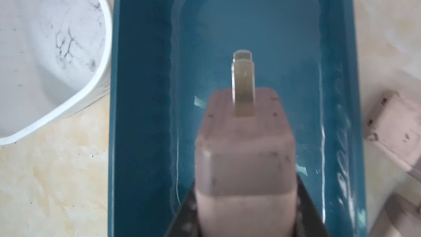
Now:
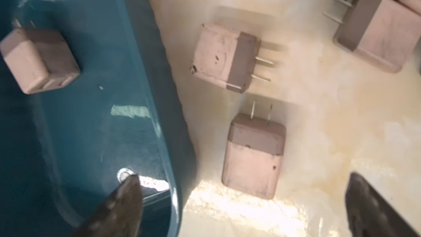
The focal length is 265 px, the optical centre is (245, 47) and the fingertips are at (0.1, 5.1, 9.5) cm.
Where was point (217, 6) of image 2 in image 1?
[399, 69]
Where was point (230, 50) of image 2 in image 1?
out of view
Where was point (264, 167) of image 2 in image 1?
out of view
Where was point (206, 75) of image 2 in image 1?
[388, 149]
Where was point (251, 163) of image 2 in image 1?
out of view
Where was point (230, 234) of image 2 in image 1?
out of view
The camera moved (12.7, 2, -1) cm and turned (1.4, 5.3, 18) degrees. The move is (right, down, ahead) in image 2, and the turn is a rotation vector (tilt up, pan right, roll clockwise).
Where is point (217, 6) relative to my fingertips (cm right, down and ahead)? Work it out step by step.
In image 1: (399, 69)
Lens distortion: small
Corrected for the turn = (399, 69) rotated by (-1.4, -5.3, -18) degrees = (368, 32)
Parallax in x = 368 − 217 = 151 px
Pixels from centre = 368 − 245 = 123 px
Depth = (focal length × move right − pixels from centre × move ahead) ÷ parallax = (265 × 12.7 − 123 × (-1)) ÷ 151 = (3365.5 − (-123)) ÷ 151 = 3488.5 ÷ 151 = 23.1 cm
Right of the camera ≈ -2.5 cm
Down from the camera ≈ -3.4 cm
Offset = (right, down, depth) − fingertips = (-2.5, -3.4, 23.1) − (0.1, 5.1, 9.5) = (-2.6, -8.5, 13.6) cm
Is that point where the fingertips would close? no
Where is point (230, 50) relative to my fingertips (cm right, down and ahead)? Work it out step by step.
In image 1: out of view, so can't triangulate
Estimated depth ≈ 19.7 cm
Right of the camera = (x − centre x) × depth ÷ focal length = (230 − 245) × 19.7 ÷ 265 = -1.1 cm
Down from the camera = (y − centre y) × depth ÷ focal length = (50 − 47) × 19.7 ÷ 265 = 0.2 cm
Offset = (right, down, depth) − fingertips = (-1.1, 0.2, 19.7) − (0.1, 5.1, 9.5) = (-1.2, -4.9, 10.2) cm
Is that point where the fingertips would close? no
